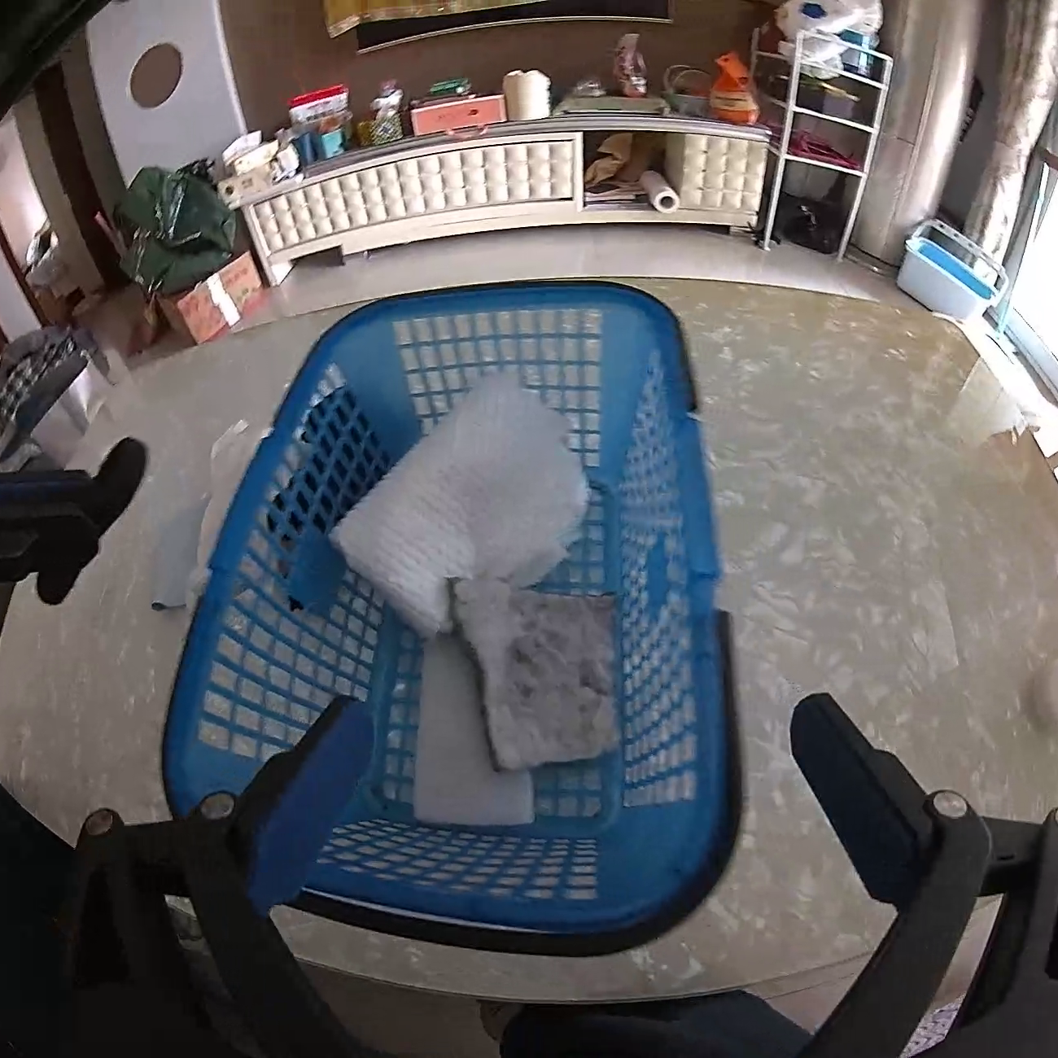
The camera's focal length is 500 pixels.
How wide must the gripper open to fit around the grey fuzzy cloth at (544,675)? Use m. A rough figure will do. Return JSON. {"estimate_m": 0.07}
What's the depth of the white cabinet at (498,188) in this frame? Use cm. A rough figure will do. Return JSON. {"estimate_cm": 124}
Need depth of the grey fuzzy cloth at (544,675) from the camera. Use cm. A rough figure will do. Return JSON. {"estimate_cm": 25}
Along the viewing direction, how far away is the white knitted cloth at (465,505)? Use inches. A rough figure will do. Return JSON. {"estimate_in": 10}
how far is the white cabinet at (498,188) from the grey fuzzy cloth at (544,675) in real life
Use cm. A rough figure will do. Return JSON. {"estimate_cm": 159}
